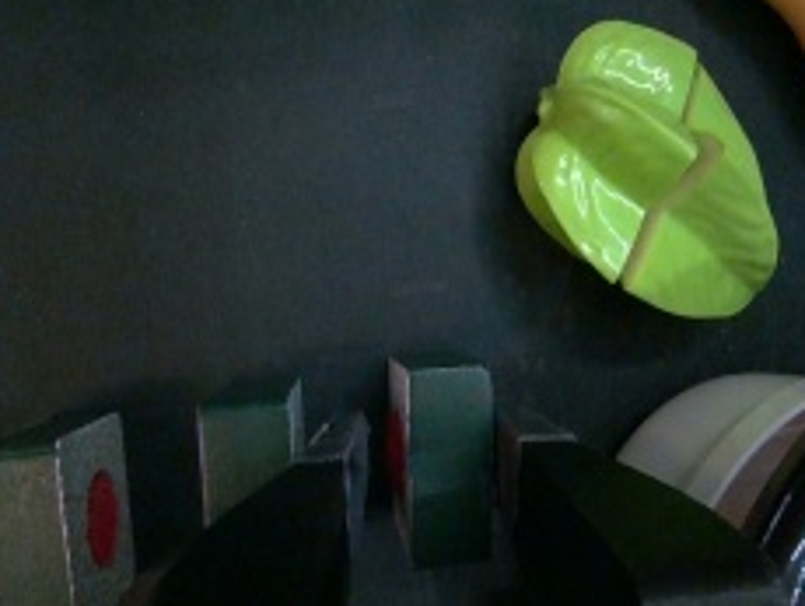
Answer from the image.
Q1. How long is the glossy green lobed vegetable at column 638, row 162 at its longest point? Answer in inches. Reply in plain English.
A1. From one end to the other, the glossy green lobed vegetable at column 638, row 162 is roughly 2.8 inches.

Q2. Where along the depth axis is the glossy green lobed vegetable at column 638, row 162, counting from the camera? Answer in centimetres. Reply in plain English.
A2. In camera coordinates, the glossy green lobed vegetable at column 638, row 162 has a depth of 13.6 centimetres.

